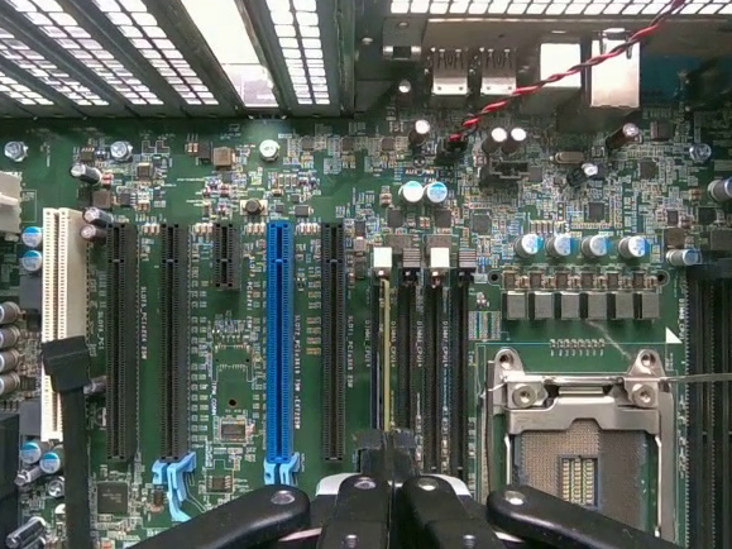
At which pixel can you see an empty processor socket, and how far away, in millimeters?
[580, 450], 194 millimeters

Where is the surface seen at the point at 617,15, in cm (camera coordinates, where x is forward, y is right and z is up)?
(16.3, 8.3, 8.5)

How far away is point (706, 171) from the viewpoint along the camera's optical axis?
200 mm

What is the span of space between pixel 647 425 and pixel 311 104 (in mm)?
178

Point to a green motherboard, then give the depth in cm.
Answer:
[247,180], 19.6 cm

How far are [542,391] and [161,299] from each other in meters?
0.153

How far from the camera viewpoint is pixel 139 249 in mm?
195

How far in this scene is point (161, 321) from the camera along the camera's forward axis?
0.192 m

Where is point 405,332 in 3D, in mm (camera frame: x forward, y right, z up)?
(194, 15, -22)

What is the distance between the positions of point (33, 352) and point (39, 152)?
0.080 meters

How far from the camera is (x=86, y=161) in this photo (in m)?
0.195

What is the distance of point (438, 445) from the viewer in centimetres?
19.4

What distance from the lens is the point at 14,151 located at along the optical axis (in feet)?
0.635

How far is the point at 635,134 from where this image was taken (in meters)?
0.188

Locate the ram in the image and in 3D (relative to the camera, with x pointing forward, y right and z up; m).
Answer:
(384, 345), at (0.191, 0.007, -0.027)

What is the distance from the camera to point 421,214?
0.197m
